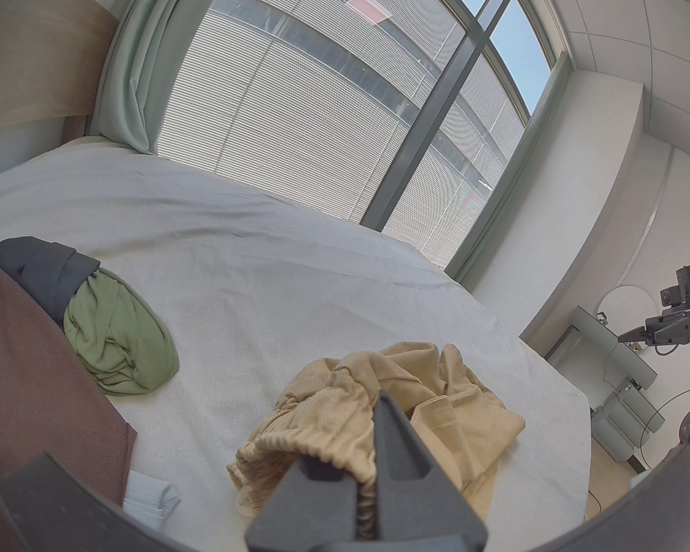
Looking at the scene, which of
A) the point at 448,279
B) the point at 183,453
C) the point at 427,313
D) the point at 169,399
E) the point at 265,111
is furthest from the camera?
the point at 448,279

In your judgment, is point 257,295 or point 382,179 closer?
point 257,295

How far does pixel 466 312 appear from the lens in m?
0.846

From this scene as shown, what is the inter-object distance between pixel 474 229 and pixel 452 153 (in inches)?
27.49

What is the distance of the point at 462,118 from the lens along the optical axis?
130.7 centimetres

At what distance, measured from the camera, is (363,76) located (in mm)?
1011

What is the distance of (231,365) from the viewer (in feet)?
0.787

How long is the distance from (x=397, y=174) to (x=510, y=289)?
135.4cm

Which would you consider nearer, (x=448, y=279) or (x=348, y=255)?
(x=348, y=255)

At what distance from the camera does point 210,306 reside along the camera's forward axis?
0.970ft

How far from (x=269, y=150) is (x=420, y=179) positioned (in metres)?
0.977

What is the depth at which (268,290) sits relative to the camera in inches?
15.52

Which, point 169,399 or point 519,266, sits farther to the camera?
point 519,266

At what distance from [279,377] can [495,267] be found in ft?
6.844

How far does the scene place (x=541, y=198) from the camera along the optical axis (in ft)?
4.944

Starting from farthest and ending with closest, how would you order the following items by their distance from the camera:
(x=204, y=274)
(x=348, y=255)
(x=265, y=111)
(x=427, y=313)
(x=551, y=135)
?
(x=551, y=135)
(x=265, y=111)
(x=348, y=255)
(x=427, y=313)
(x=204, y=274)

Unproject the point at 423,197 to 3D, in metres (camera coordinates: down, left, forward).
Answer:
(-0.561, -0.549, 1.530)

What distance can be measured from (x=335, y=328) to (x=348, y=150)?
1166mm

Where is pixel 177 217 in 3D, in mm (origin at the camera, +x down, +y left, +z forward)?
(-124, 364, 430)

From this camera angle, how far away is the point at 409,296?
0.691m

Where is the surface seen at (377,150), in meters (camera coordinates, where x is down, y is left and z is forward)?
(-0.776, -0.194, 1.305)

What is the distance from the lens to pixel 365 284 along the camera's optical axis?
24.16 inches

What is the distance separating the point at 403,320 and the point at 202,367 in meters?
0.432
